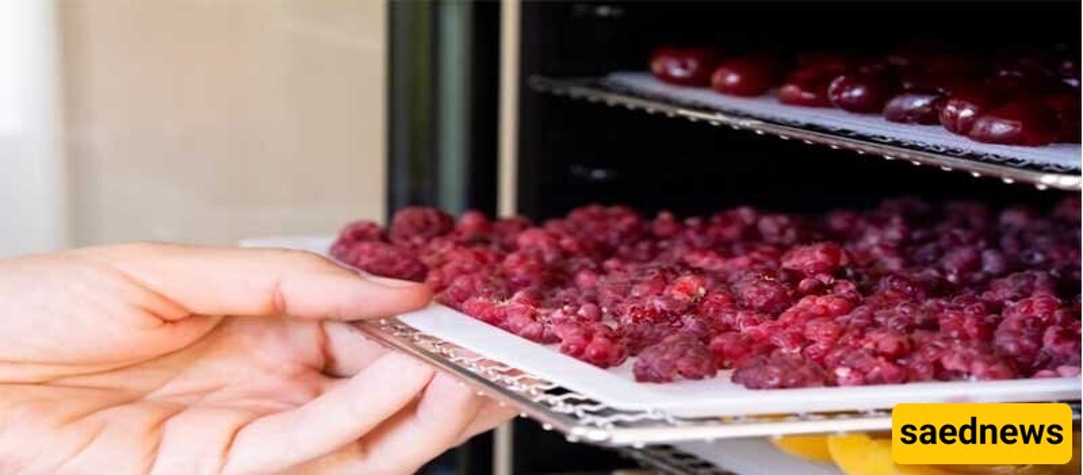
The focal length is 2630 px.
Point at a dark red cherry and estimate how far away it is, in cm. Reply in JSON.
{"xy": [1017, 125], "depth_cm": 72.4}
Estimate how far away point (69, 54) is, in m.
0.889
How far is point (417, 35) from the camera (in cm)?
94.8
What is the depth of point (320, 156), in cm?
95.3
